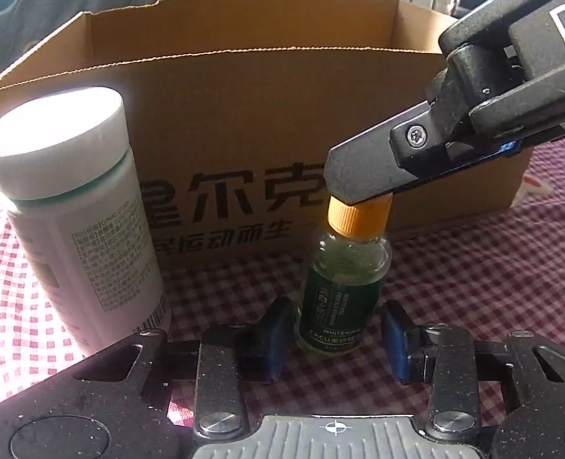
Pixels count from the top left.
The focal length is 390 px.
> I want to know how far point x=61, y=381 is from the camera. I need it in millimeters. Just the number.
72
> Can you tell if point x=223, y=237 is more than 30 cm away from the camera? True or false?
false
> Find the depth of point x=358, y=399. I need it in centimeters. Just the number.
15.1
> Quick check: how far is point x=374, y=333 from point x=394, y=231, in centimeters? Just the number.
7.3
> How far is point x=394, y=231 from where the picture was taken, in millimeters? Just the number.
225
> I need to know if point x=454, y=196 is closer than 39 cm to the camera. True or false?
true
